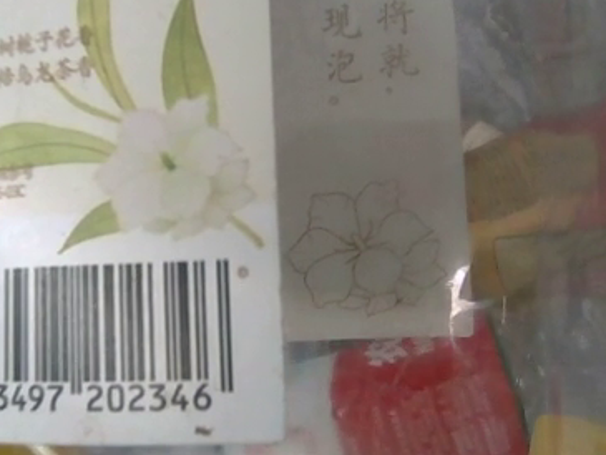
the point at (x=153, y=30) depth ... 2.2 inches.
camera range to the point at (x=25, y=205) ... 2.2 inches.
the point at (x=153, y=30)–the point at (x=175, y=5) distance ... 0.1 inches.
